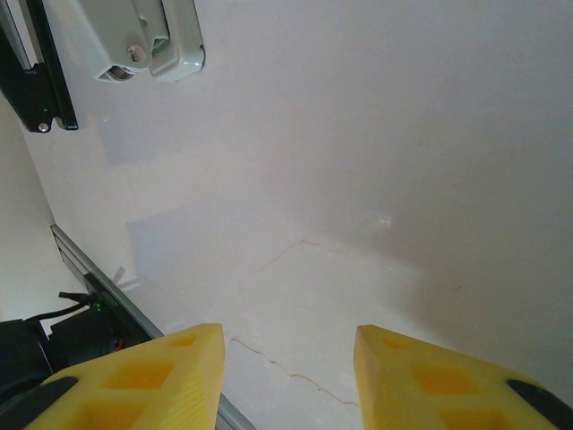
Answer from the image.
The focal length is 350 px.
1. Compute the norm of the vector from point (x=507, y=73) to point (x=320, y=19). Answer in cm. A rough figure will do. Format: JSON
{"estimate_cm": 5}
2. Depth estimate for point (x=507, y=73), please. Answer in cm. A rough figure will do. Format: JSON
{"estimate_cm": 6}
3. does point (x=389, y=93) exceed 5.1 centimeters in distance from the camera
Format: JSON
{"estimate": true}
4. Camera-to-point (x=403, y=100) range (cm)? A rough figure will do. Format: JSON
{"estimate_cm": 8}
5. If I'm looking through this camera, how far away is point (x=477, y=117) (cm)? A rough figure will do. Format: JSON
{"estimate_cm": 7}
